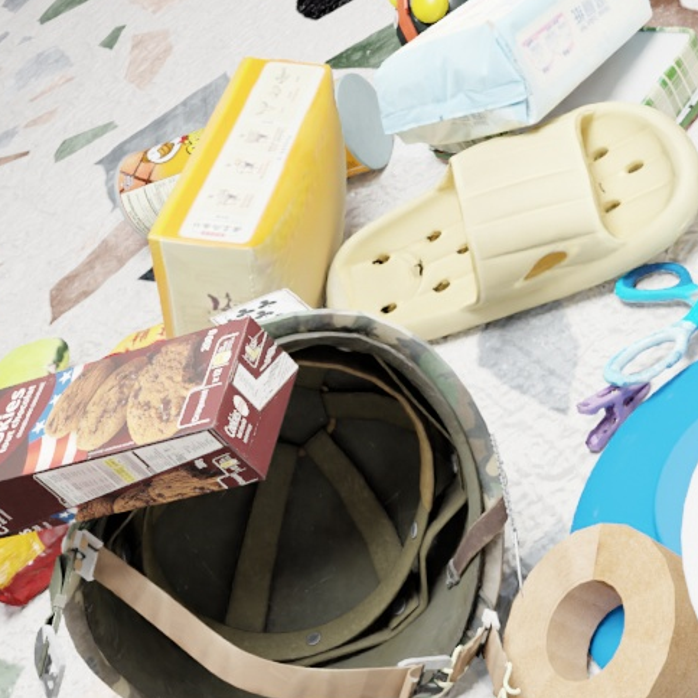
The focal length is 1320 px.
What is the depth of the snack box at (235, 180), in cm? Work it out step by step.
Endpoints: (246, 57), (246, 301)
True size ≈ 15.8 cm
Apparent size = 301 − 57 = 244 px
Distance = focal length × true size ÷ apparent size = 1320 × 15.8 ÷ 244 = 85.5 cm
